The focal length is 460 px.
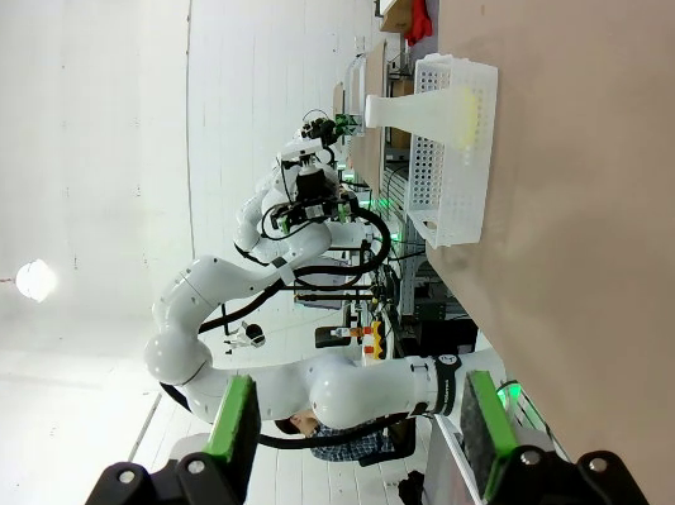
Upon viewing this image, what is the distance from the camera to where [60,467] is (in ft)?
9.01

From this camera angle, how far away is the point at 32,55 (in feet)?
11.90

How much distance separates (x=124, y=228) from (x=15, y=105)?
183.2 centimetres

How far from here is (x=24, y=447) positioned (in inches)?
111.39

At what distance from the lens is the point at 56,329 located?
4.35 m

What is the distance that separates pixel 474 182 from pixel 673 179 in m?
0.38

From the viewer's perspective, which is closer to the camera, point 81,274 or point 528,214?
point 528,214

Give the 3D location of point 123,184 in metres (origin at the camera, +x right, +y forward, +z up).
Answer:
(-2.117, 4.160, 0.685)

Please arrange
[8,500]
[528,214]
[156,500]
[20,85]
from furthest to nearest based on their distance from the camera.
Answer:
[20,85], [8,500], [528,214], [156,500]

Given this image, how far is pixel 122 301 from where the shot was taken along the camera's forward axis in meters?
4.45

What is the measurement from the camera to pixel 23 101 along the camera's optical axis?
3744 millimetres

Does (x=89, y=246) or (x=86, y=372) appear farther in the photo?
(x=89, y=246)

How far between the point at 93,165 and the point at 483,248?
4384 millimetres

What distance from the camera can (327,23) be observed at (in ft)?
13.05

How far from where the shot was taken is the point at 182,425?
3.38 m

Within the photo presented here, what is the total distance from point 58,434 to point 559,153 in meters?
3.96

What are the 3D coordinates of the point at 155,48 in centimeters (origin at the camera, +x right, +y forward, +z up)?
(-174.4, 383.8, 195.2)
